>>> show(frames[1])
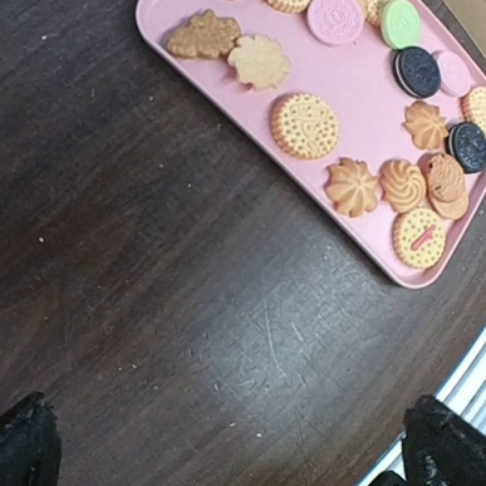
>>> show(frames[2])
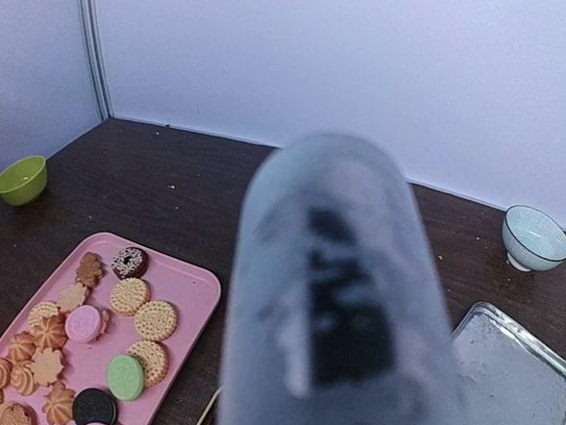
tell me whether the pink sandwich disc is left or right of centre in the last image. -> left
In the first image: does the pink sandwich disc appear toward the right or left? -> right
